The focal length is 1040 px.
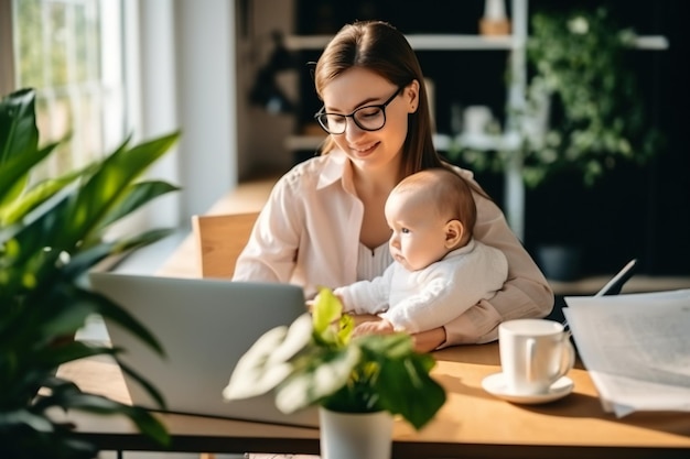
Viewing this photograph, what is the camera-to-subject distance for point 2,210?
115cm

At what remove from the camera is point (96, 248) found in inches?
41.1

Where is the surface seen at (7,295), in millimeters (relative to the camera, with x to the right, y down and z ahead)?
(-336, 66, 1032)

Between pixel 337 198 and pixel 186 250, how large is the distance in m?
1.03

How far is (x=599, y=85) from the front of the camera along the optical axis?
434 cm

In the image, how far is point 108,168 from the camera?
3.55 ft

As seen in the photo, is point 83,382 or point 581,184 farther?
point 581,184

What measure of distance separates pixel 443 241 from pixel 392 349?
0.67m

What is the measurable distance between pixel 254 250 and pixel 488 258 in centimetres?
52

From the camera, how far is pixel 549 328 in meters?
1.36

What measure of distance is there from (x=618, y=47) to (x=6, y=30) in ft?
9.03

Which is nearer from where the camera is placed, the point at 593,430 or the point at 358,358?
the point at 358,358

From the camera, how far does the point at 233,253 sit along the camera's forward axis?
2301 mm

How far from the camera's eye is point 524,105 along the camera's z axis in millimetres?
4426

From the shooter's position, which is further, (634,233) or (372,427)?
(634,233)

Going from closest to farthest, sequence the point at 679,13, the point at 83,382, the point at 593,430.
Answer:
the point at 593,430, the point at 83,382, the point at 679,13

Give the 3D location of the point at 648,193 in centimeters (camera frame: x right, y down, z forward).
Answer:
(133, -16, 455)

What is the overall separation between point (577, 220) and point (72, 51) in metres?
2.45

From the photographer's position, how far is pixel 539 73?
14.8 feet

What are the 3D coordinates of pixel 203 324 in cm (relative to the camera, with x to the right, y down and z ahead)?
(-17, 12, 128)

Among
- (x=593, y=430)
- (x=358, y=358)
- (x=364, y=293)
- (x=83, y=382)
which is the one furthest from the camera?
(x=364, y=293)

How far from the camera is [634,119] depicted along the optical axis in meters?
4.31

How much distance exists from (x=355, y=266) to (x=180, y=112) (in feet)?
6.56
